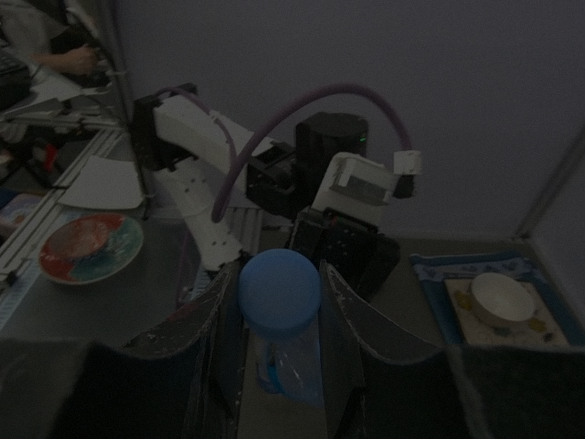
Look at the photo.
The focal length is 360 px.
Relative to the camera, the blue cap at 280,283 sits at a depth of 12.9 centimeters.
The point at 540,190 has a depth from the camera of 90.8 centimeters.
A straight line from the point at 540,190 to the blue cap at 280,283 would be 101.3 centimeters long.
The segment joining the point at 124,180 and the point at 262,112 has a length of 48.2 centimeters.
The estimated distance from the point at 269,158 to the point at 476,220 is 77.4 centimeters.
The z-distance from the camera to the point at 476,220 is 97.9 centimeters.
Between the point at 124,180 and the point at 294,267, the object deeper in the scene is the point at 124,180.
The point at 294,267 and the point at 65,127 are 141.1 centimeters apart.
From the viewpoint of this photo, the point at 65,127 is 124.4 centimeters away.
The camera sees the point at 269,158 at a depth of 42.4 centimeters.
